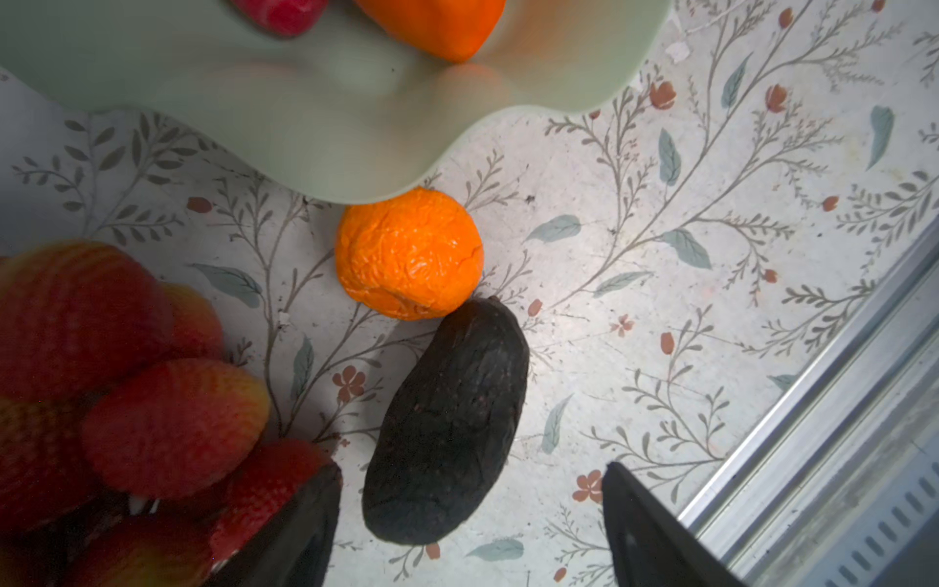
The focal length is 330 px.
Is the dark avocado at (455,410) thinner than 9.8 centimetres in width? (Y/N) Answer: Y
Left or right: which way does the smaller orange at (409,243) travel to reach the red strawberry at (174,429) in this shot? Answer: left
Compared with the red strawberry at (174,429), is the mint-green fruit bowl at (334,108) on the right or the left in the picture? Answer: right
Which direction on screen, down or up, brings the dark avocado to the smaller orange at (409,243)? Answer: up
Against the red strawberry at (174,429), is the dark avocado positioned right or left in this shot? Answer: right
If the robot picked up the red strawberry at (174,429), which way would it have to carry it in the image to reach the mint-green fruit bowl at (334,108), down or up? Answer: up
